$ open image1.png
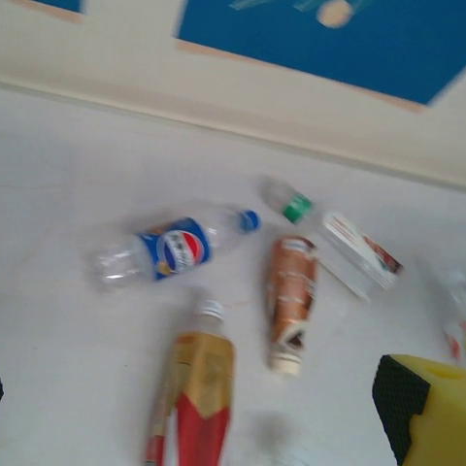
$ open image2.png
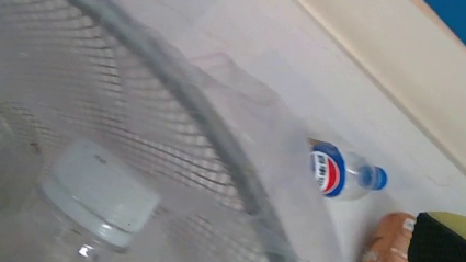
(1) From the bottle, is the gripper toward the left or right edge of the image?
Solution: left
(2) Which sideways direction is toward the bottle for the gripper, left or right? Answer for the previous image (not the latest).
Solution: left
